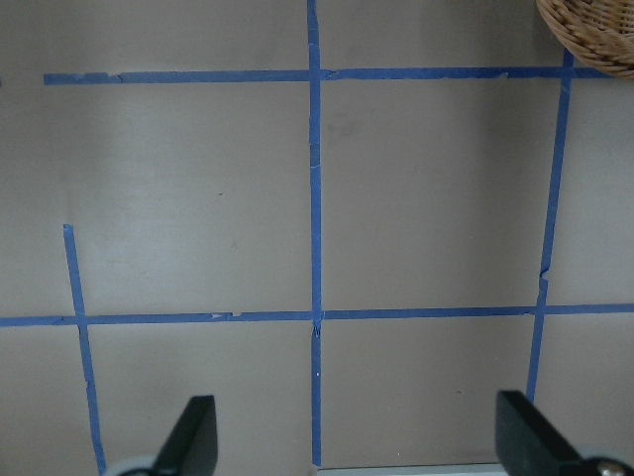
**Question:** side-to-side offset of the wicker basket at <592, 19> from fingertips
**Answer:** 22.9 centimeters right

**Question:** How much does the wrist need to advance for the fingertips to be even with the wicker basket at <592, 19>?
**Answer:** 27.0 centimeters

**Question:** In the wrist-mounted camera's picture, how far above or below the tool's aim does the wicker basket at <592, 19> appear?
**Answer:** 22.2 centimeters up

